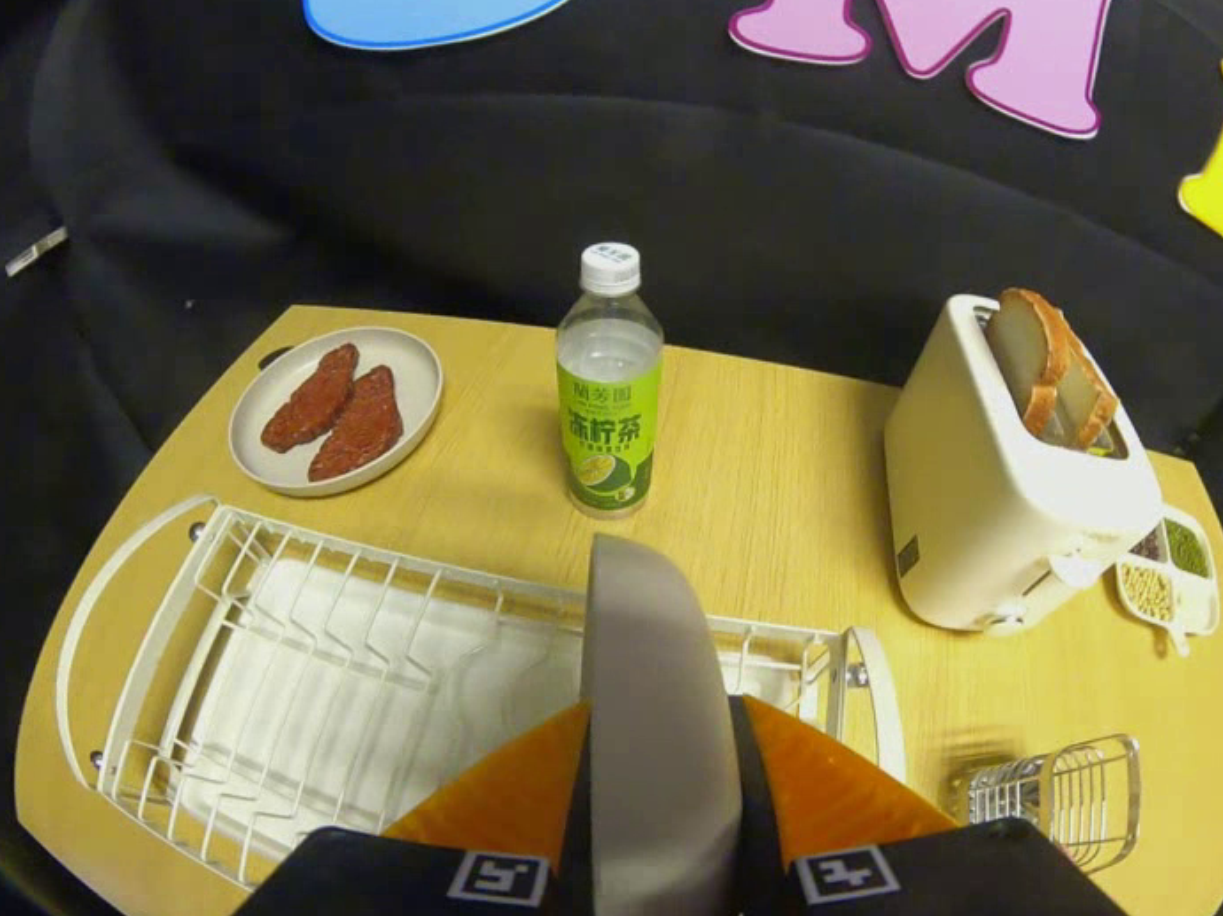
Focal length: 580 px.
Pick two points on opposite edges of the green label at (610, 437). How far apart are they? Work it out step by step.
Actual size ≈ 5.3 cm
Opposite edges: (561, 436), (653, 438)
Size in the image = √((653 − 561)² + (438 − 436)²) = 92 px
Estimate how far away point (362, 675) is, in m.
0.281
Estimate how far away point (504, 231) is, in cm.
49.0
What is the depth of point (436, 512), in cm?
37.8
